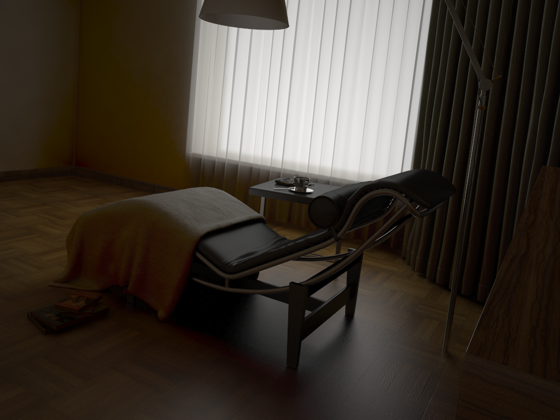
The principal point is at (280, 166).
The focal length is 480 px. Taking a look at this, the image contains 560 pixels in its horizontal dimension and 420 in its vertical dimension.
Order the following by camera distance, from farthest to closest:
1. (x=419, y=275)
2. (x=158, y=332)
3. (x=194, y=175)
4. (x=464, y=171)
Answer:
(x=194, y=175) → (x=419, y=275) → (x=464, y=171) → (x=158, y=332)

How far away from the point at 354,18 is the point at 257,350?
8.33ft

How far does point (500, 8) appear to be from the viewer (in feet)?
8.72

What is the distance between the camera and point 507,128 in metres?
2.58

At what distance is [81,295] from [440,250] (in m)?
2.07

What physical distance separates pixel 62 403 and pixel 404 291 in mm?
1921

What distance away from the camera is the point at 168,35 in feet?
15.2

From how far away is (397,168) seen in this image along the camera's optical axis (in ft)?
11.6

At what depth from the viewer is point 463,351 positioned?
218 centimetres

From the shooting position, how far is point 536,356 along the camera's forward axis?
31 centimetres

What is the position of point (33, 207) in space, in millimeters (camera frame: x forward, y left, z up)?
(3914, 1996, -332)

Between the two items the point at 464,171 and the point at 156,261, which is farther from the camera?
the point at 464,171

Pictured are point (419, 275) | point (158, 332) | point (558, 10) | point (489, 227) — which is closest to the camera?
point (158, 332)

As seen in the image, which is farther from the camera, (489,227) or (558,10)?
(489,227)

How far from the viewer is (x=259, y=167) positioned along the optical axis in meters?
4.14

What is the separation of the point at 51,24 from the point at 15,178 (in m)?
1.61

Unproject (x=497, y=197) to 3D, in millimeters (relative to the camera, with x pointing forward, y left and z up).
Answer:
(2636, -1186, -170)

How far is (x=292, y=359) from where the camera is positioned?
1910 mm

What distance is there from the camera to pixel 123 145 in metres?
5.04

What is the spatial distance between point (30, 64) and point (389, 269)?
4002 mm

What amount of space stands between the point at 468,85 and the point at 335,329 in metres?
1.59

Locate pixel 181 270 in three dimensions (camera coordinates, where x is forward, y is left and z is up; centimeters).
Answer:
(214, 44, -46)

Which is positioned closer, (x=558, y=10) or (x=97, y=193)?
(x=558, y=10)
